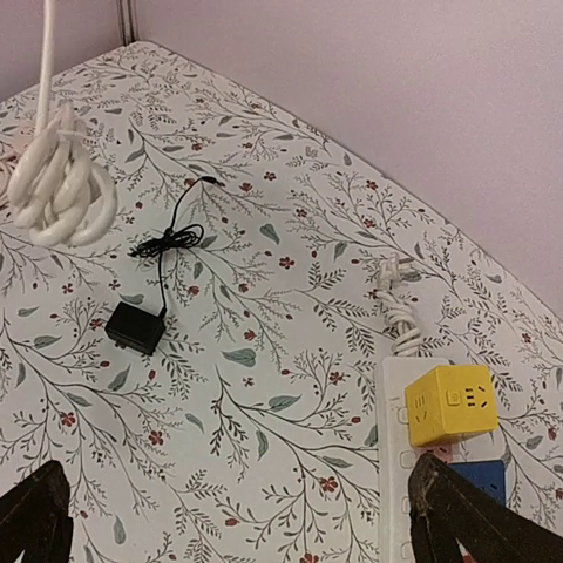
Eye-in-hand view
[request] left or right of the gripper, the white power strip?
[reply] right
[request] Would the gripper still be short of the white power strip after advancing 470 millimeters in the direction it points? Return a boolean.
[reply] False
